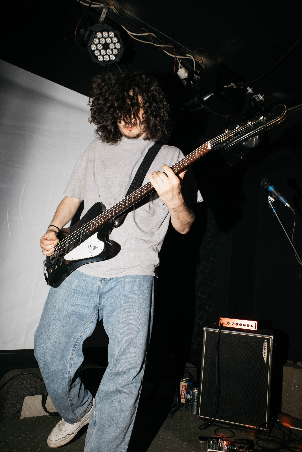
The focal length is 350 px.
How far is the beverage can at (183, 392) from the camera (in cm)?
278.9
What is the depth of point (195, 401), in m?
2.554
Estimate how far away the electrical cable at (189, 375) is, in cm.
286.0
